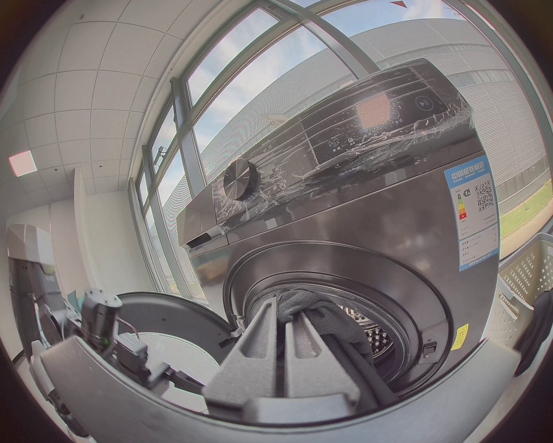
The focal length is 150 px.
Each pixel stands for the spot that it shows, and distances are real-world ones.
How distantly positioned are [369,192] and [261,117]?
1105mm

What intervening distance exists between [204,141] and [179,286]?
7.629 feet

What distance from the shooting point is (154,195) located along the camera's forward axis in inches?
89.34

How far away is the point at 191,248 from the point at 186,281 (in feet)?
7.856

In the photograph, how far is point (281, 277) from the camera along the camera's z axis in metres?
0.227

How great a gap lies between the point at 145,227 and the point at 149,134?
2232mm

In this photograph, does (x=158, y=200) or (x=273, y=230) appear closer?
(x=273, y=230)

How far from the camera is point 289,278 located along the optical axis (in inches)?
8.64

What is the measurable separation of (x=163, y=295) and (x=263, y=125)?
1098mm

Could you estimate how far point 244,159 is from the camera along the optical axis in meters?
0.195

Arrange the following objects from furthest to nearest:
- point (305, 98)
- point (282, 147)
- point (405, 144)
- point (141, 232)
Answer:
point (141, 232), point (305, 98), point (282, 147), point (405, 144)

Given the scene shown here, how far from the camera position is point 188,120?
132.2 centimetres

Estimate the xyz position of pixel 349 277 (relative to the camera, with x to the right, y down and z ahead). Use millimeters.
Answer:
(92, 72, 172)

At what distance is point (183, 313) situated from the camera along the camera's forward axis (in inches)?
10.17

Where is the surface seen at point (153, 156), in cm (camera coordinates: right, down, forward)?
(-228.5, -119.5, 214.5)

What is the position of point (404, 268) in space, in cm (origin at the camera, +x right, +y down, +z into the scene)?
(14.2, 5.3, 13.0)

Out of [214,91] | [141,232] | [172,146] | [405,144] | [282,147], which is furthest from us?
[141,232]

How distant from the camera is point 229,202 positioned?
0.231 m

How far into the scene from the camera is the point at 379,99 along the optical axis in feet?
0.347

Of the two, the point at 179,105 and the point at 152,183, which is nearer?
the point at 179,105

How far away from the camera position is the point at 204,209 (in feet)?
0.921

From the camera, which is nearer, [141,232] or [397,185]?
[397,185]

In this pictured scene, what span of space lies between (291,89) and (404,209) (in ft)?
3.537
